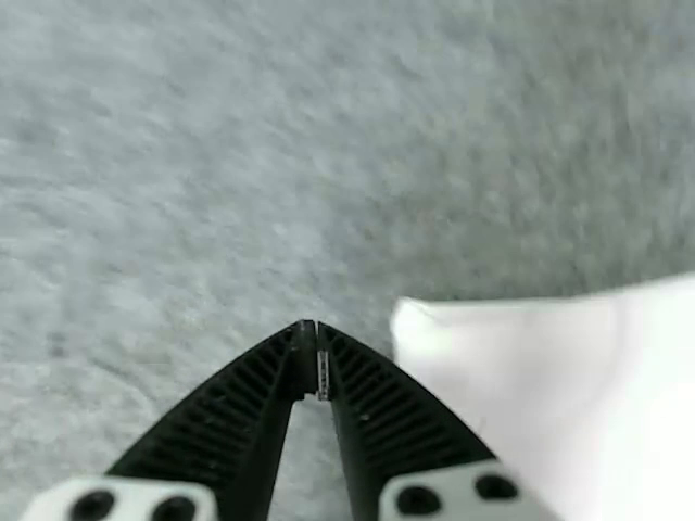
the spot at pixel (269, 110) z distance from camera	0.132 m
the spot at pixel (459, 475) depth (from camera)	0.078 m
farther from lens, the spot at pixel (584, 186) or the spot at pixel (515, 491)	the spot at pixel (584, 186)
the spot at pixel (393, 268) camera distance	0.144 m
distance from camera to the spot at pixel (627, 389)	0.160 m
